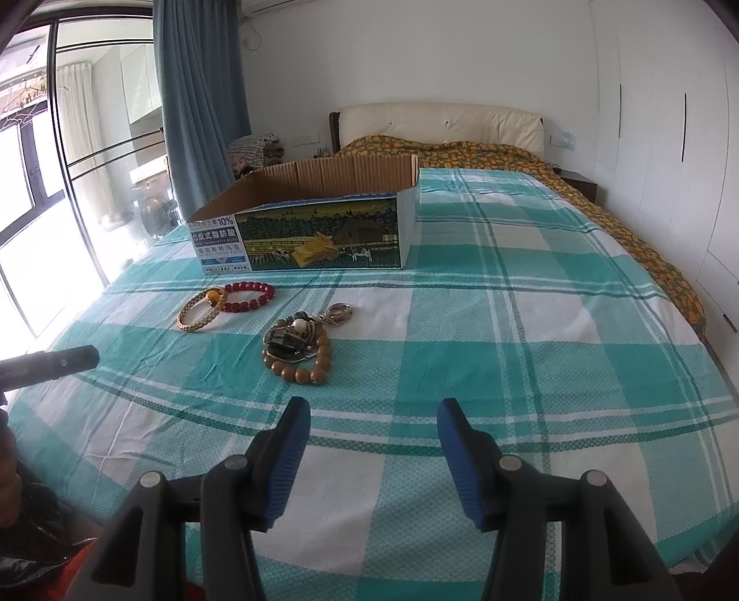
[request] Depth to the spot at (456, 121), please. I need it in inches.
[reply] 78.7 in
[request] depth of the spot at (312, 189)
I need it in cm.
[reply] 48.6 cm
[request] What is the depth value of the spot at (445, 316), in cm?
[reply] 25.7 cm
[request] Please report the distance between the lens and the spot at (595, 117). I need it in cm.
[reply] 180.5 cm
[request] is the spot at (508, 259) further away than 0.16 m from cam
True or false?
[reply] True
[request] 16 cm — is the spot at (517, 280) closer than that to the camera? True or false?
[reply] False
